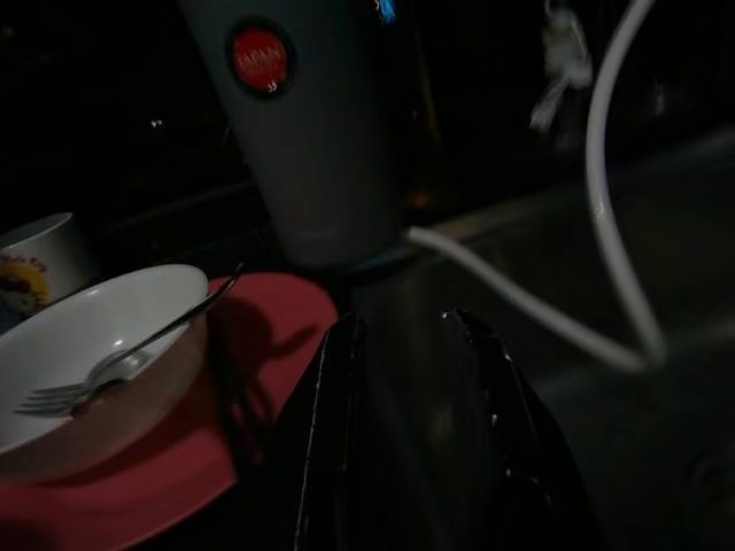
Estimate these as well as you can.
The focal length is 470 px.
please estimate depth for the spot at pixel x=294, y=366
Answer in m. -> 0.251 m
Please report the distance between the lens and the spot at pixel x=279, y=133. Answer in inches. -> 12.6 in
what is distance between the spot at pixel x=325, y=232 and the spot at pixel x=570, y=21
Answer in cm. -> 27.1 cm
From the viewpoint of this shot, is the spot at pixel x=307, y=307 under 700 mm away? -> yes
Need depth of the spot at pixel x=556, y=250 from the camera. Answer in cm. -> 41.0 cm
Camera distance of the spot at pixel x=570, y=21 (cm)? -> 38.9 cm
